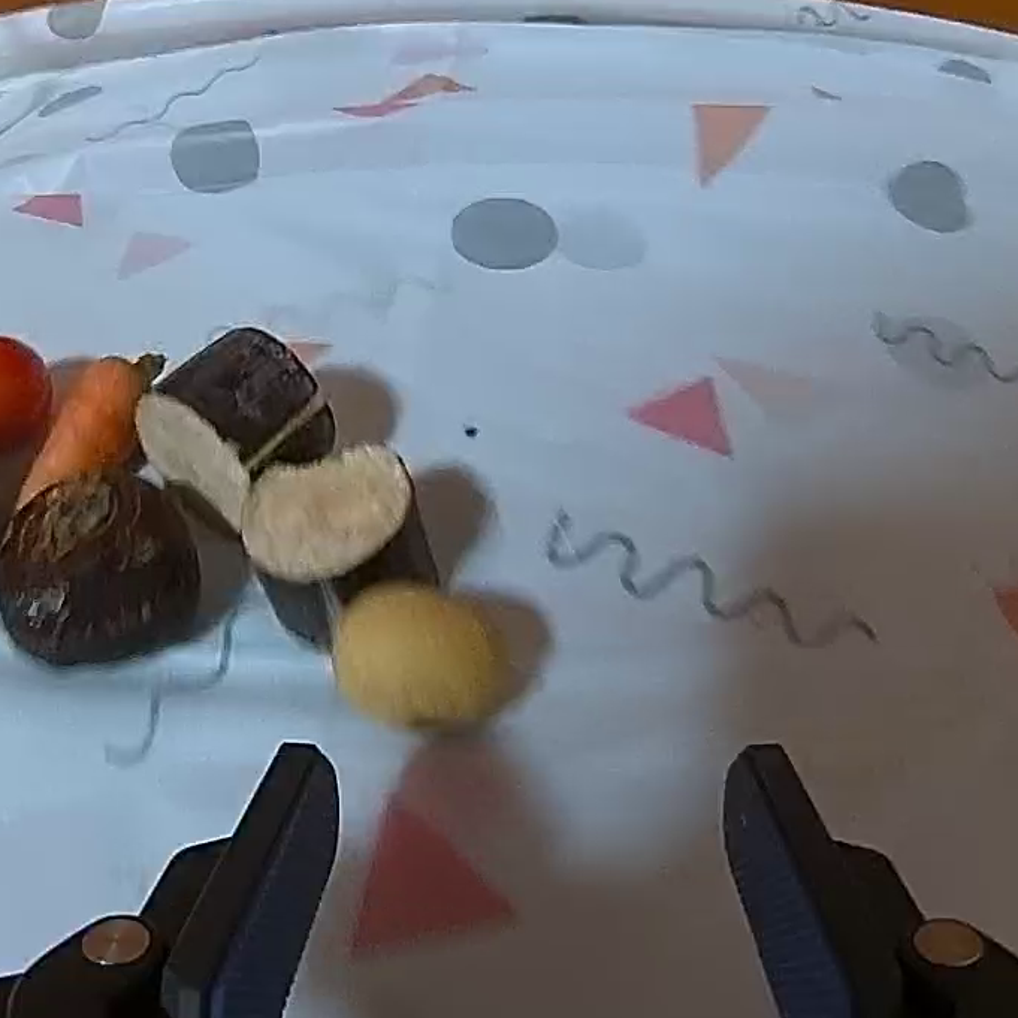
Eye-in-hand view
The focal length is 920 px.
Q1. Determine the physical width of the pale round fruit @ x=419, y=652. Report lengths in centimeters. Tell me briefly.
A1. Edge to edge, the pale round fruit @ x=419, y=652 spans 3.0 cm.

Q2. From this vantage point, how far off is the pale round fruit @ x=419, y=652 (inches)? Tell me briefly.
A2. Relative to the camera, the pale round fruit @ x=419, y=652 sits at a depth of 5.7 in.

